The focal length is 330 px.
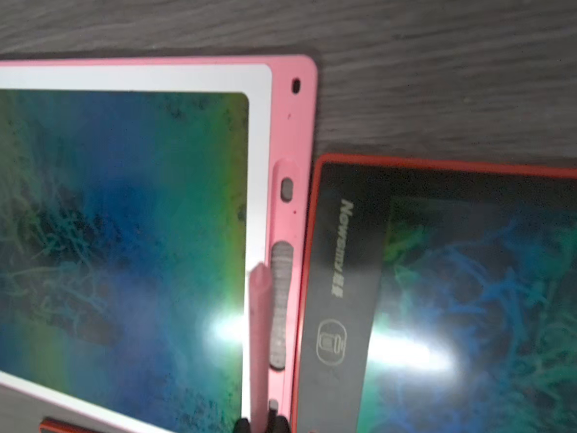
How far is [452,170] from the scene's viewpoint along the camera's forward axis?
11.2cm

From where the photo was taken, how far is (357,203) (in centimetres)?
12.2

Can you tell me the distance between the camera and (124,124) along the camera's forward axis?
0.460 feet

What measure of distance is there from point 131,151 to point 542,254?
0.159 meters

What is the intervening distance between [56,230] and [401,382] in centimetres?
18.0

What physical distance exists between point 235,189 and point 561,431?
0.487 feet

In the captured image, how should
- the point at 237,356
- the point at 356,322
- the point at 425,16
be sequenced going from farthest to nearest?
the point at 237,356 > the point at 356,322 > the point at 425,16

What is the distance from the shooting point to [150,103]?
135mm

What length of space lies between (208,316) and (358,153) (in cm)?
9.6

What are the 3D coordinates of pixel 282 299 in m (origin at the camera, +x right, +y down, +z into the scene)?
(-0.003, 0.033, 0.140)

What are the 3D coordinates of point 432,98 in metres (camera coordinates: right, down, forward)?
(0.046, -0.035, 0.112)

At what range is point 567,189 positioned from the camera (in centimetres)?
10.6

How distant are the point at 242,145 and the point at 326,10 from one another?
50 millimetres

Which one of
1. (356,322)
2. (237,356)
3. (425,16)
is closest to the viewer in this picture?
(425,16)

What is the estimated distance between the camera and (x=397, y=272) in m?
0.124

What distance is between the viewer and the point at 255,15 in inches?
4.73

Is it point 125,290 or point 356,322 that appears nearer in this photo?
point 356,322

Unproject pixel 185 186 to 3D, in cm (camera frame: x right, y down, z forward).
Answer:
(-4.4, -1.1, 13.9)

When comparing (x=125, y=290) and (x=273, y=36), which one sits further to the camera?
(x=125, y=290)

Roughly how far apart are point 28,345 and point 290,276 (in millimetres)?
184

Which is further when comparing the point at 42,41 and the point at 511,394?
the point at 42,41

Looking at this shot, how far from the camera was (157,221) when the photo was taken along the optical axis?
0.147m

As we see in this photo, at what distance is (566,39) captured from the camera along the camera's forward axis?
0.101 metres
